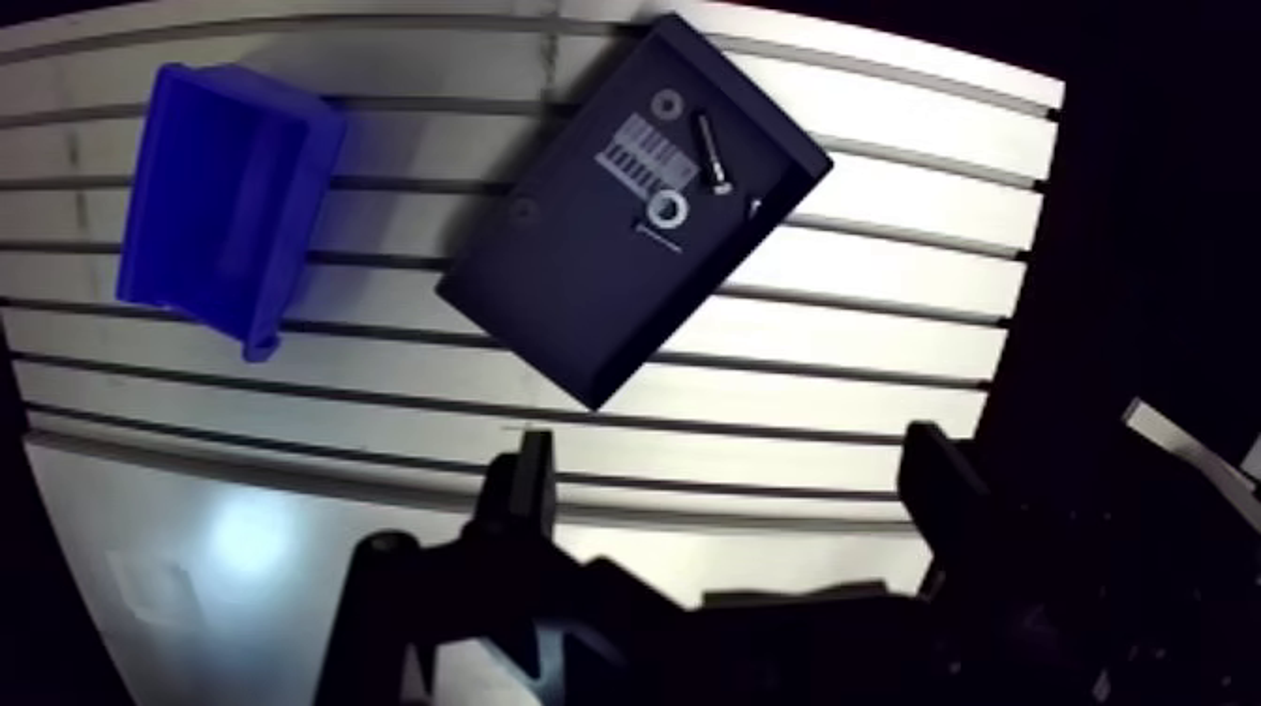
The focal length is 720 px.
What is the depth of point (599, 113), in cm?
39.1
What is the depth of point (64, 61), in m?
0.367
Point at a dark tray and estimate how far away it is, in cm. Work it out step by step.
Location: (580, 301)
Edges: (550, 147), (710, 292)
Size in pixels = sqrt((710 - 550)^2 + (292 - 147)^2) = 216 px
Physical size ≈ 12.6 cm
Distance = focal length * physical size / size in pixels = 720 * 12.6 / 216 = 42.0 cm
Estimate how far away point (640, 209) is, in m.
0.416
